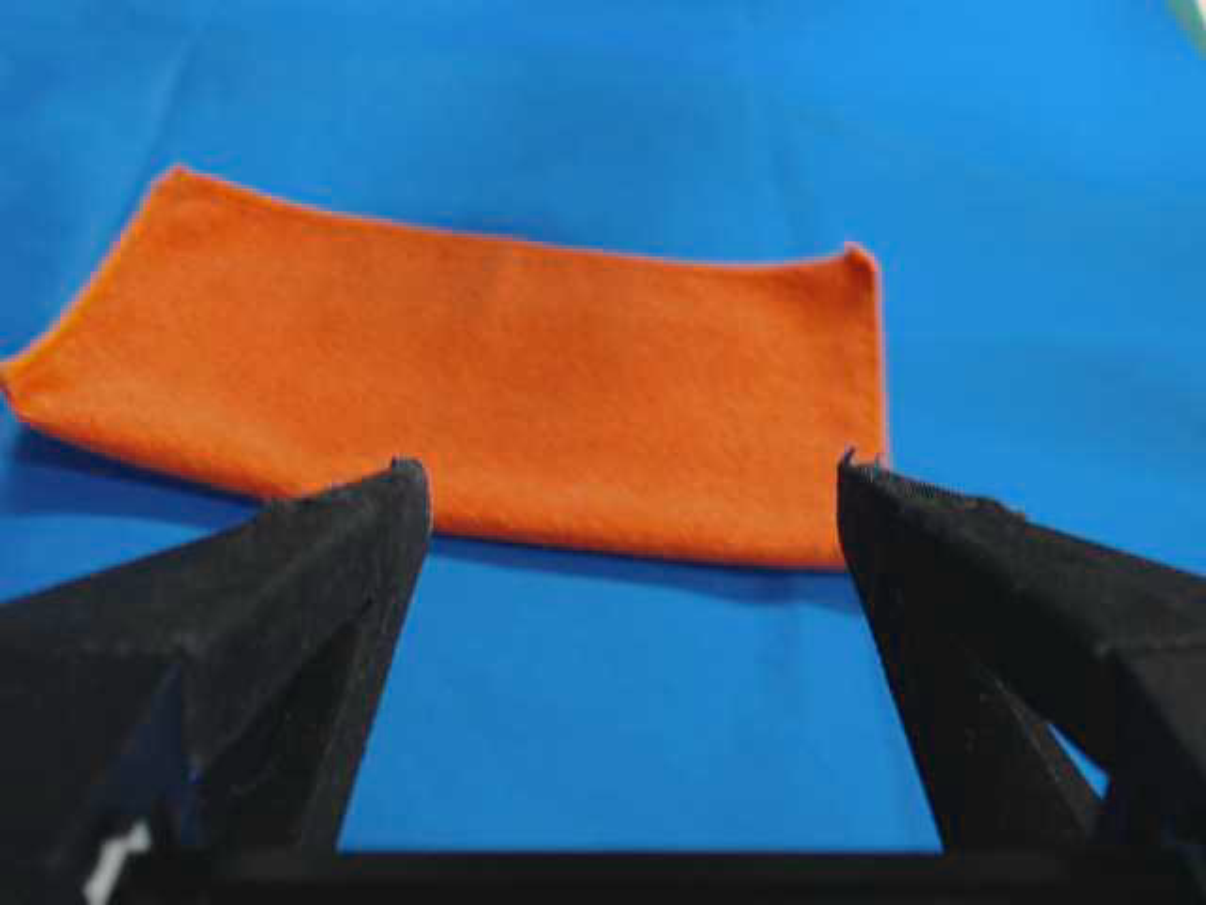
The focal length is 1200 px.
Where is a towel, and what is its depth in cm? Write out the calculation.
Position in the image: (492, 378)
Opposite edges: (56, 322), (884, 415)
Apparent span = sqrt((884 - 56)^2 + (415 - 322)^2) = 833 px
True span: about 29.9 cm
Distance = focal length * true span / apparent span = 1200 * 29.9 / 833 = 43.1 cm
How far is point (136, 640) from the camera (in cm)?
9.5
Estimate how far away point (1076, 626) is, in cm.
9.8
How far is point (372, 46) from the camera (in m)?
0.592
